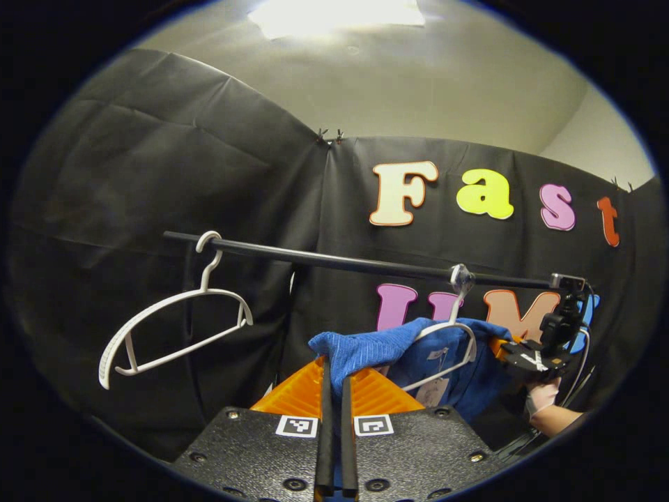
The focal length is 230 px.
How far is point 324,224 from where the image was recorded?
948 millimetres

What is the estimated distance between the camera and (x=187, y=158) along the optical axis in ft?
1.434

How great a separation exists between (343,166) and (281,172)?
35.1cm

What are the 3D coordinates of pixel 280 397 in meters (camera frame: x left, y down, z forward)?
(0.026, 0.078, 0.081)

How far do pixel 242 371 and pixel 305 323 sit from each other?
0.330 m

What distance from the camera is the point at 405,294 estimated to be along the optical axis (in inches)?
26.96

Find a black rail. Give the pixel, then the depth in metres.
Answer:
(364, 263), 0.256 metres

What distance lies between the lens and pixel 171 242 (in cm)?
43.2

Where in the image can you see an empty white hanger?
[169,328]

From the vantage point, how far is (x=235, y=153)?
578 mm

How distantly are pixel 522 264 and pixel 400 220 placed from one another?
0.484m

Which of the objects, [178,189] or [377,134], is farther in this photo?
[377,134]

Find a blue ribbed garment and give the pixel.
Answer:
(378, 348)

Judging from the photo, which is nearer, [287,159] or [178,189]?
[178,189]

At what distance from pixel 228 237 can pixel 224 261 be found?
0.079 metres

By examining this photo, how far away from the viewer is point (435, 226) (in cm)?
72.5

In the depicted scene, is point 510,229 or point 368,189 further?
point 368,189

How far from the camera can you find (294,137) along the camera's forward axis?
0.814 metres

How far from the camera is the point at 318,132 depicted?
1.032 metres

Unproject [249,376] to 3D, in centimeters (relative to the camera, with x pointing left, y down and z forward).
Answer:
(31.3, 51.9, 64.9)
